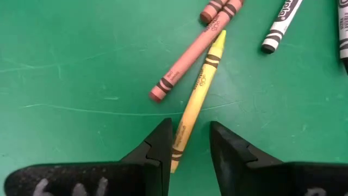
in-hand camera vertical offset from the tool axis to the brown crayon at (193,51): up 4.5 cm
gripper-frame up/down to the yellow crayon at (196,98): up 1.9 cm
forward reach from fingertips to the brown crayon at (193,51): 1.1 cm
